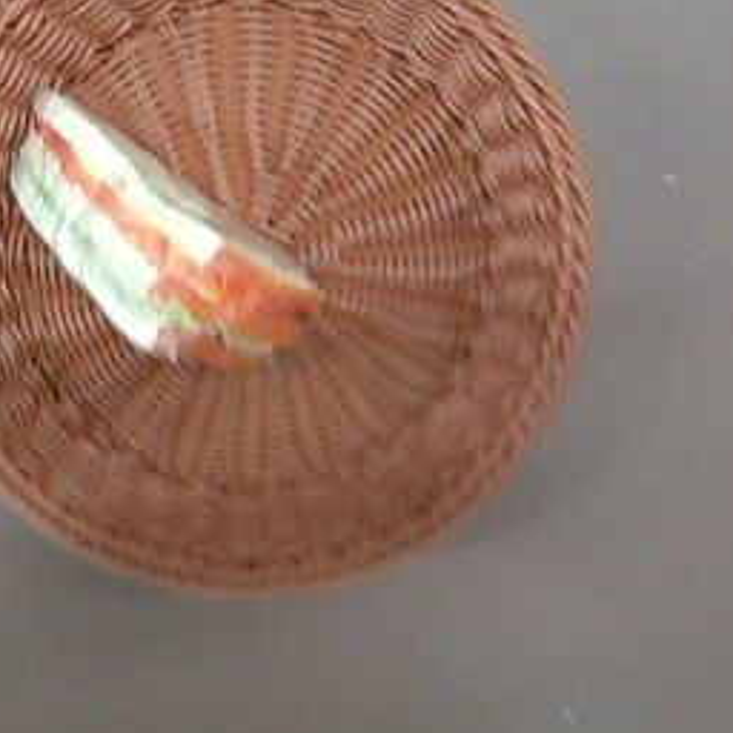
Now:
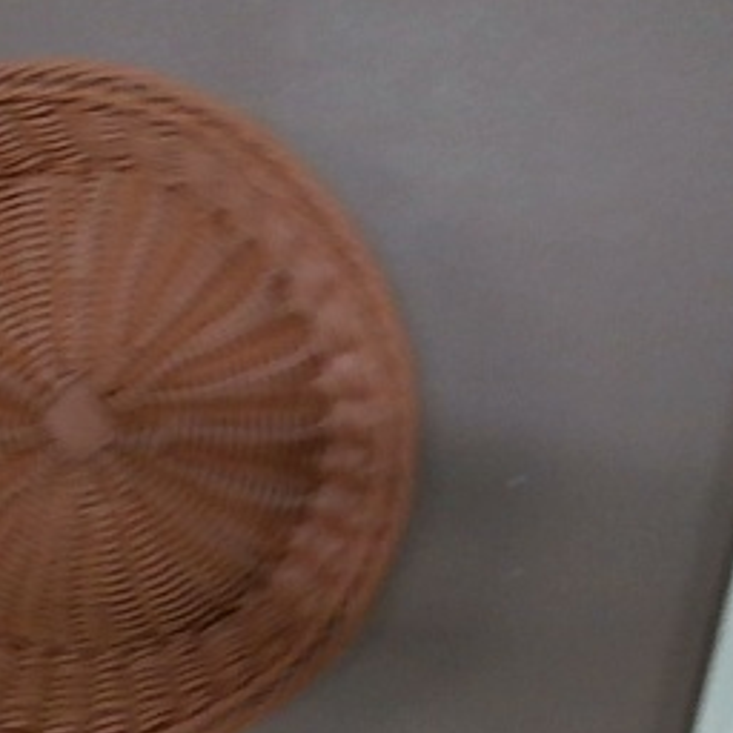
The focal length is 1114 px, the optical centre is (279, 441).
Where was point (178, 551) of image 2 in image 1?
[378, 351]
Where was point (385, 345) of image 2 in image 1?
[523, 79]
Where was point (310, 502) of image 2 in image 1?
[492, 260]
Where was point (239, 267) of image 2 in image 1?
[354, 59]
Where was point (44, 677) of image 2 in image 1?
[293, 509]
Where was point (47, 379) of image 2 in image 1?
hidden
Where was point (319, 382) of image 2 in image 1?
[466, 141]
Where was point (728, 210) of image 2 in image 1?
out of view
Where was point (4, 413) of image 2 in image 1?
hidden
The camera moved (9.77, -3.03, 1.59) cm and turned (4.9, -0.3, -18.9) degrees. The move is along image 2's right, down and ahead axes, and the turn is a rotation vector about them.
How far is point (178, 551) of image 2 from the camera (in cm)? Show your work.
Same point in image 1: (378, 351)
Lens distortion: small
Without the rotation = (378, 351) rotated by (-4.9, 0.3, 18.9) degrees = (392, 483)
Disparity in x = 392 − 178 = 214 px
Pixels from centre = 392 − 279 = 113 px
Depth = (focal length × move right − pixels from centre × move ahead) / disparity = (1114 × 9.77 − 113 × 1.59) / 214 = (10883.78 − 179.67) / 214 = 10704.11 / 214 = 50.0 cm
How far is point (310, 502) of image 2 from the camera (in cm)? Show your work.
Same point in image 1: (492, 260)
Lens distortion: small
Without the rotation = (492, 260) rotated by (-4.9, 0.3, 18.9) degrees = (528, 434)
Disparity in x = 528 − 310 = 218 px
Pixels from centre = 528 − 279 = 249 px
Depth = (focal length × move right − pixels from centre × move ahead) / disparity = (1114 × 9.77 − 249 × 1.59) / 218 = (10883.78 − 395.91) / 218 = 10487.87 / 218 = 48.1 cm
